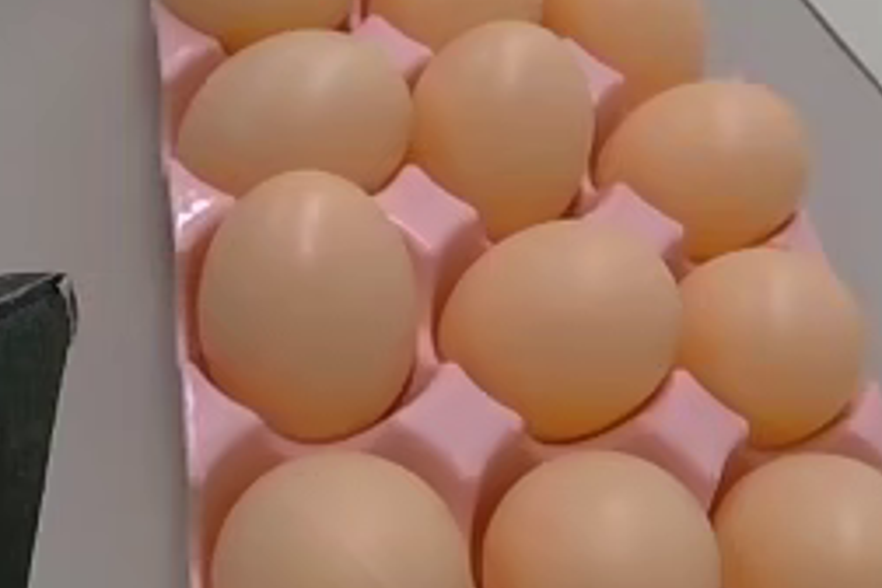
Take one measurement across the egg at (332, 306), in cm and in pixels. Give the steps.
Actual size ≈ 3.8 cm
Opposite edges: (197, 306), (418, 306)
Size in pixels = 418 − 197 = 221 px
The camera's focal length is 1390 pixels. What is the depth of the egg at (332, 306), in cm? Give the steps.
Distance from the camera = focal length × actual size ÷ size in pixels = 1390 × 3.8 ÷ 221 = 23.9 cm
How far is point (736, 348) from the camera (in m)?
0.260
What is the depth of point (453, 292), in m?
0.263
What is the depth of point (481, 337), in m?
0.246
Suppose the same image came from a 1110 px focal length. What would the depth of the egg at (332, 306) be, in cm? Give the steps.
Distance from the camera = focal length × actual size ÷ size in pixels = 1110 × 3.8 ÷ 221 = 19.1 cm
